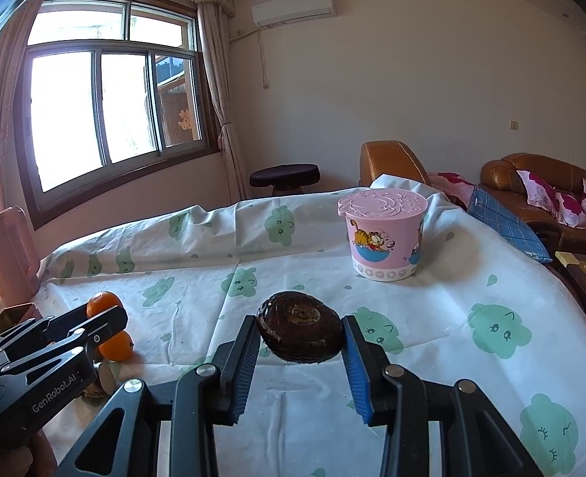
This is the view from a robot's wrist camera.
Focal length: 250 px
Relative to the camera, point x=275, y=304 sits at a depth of 0.11 meters.
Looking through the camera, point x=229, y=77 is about 2.17 meters away.
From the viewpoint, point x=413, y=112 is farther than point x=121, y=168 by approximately 0.61 meters.
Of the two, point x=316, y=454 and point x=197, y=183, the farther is point x=197, y=183.
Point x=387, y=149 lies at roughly 1.24 meters from the camera.
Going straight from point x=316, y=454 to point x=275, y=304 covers 0.11 meters.
